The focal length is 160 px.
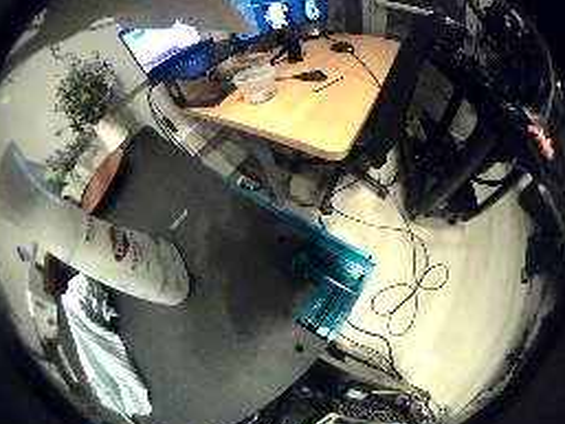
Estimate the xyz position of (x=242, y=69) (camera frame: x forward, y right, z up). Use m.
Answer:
(0.570, -0.184, 0.649)

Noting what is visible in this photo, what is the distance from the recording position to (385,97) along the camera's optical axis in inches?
14.50

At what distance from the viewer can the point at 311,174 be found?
1.16 metres

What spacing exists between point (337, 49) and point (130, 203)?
96.8 centimetres

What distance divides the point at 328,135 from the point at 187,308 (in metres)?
0.36

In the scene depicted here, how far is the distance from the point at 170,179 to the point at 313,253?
320 mm

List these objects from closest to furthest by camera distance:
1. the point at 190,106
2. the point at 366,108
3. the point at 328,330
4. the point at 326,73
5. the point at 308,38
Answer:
the point at 328,330 → the point at 366,108 → the point at 326,73 → the point at 190,106 → the point at 308,38

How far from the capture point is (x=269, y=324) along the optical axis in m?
0.17

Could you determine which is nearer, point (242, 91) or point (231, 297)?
point (231, 297)

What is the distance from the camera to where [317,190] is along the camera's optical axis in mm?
1101

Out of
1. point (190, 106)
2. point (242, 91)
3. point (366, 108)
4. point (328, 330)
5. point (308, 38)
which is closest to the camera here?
point (328, 330)

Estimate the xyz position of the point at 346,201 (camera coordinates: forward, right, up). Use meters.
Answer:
(1.043, 0.417, 0.064)

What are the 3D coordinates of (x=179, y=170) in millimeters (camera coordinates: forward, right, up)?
(313, -226, 84)

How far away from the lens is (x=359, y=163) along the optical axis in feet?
3.47

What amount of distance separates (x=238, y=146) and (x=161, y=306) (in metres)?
1.09

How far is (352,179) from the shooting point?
108.6 centimetres

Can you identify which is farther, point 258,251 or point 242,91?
point 242,91

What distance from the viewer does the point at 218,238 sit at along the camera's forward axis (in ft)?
0.74

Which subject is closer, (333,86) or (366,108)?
(366,108)

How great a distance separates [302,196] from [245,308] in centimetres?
96.7

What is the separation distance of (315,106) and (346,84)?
0.16 metres

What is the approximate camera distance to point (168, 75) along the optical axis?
33.9 centimetres

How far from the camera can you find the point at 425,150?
2.620ft
